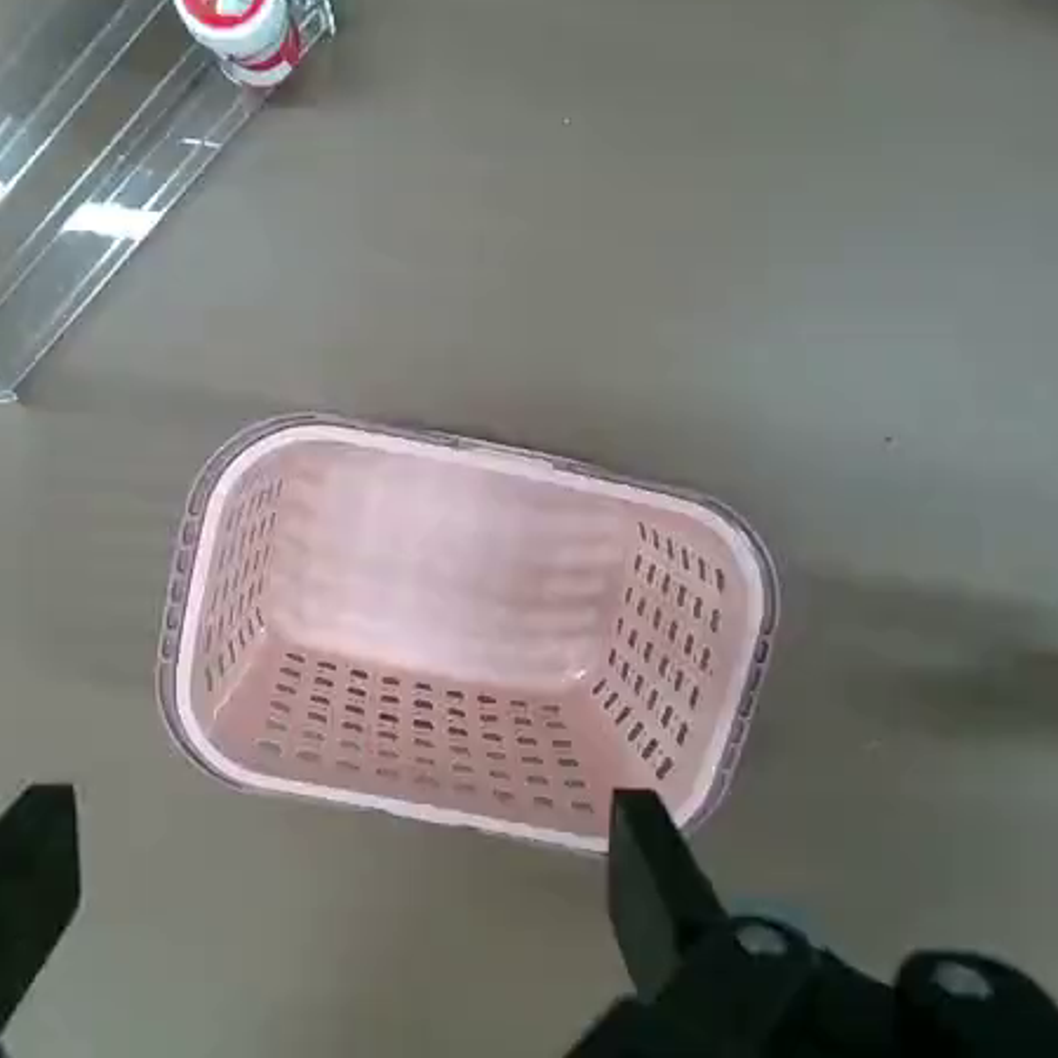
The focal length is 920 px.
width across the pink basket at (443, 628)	20 centimetres
